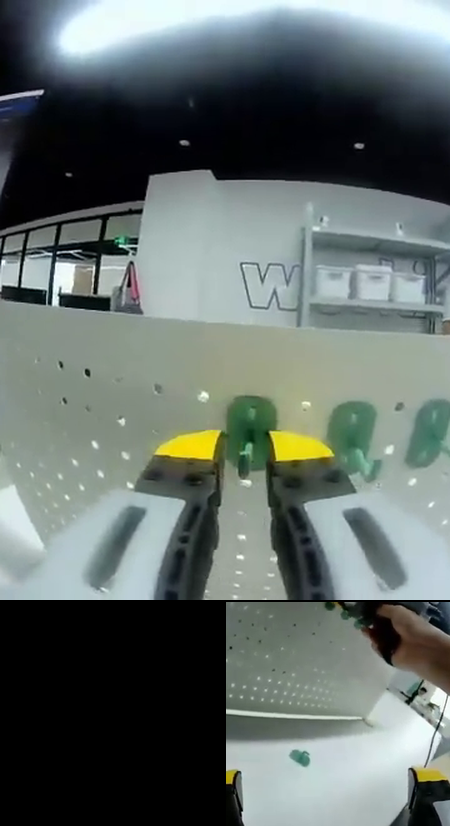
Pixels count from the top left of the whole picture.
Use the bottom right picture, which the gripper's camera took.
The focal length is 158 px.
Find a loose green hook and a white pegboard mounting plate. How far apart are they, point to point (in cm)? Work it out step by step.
Loose green hook: at (300, 758), depth ≈ 30.9 cm
White pegboard mounting plate: at (262, 634), depth ≈ 26.3 cm
Difference across the image ≈ 25.1 cm
Depth difference = 30.9 - 26.3 = 4.6 cm
Distance = sqrt(difference across the image^2 + depth difference^2) = sqrt(25.1^2 + 4.6^2) = 25.5 cm
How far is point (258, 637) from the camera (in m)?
0.26
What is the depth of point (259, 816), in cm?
17.0
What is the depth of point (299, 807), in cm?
21.7
